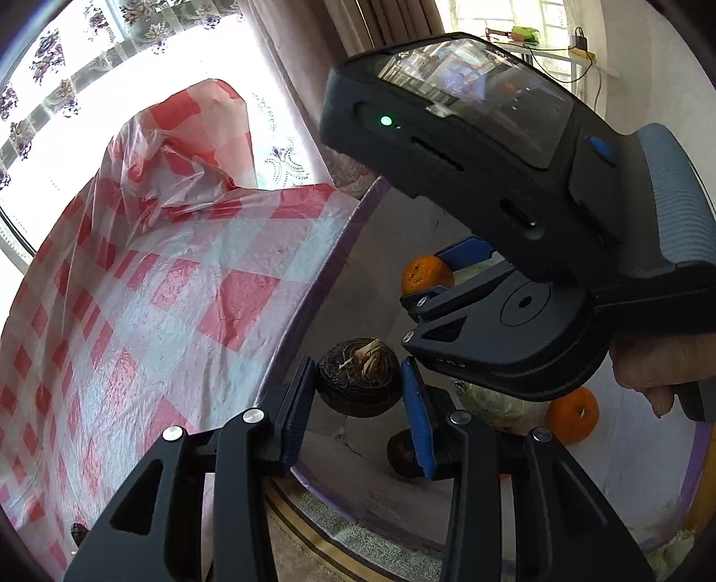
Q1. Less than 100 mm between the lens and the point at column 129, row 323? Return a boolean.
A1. False

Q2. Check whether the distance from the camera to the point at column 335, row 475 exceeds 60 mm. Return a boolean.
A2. True

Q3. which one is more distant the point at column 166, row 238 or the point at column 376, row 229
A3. The point at column 166, row 238.

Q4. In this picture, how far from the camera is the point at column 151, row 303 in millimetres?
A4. Approx. 219 mm.

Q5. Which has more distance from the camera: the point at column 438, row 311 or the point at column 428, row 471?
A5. The point at column 438, row 311.

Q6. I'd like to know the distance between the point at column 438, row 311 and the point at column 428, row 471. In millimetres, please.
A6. Approx. 69 mm.

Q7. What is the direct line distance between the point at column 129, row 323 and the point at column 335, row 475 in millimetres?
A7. Approx. 258 mm.

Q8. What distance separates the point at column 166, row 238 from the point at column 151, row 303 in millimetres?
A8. Approx. 120 mm.

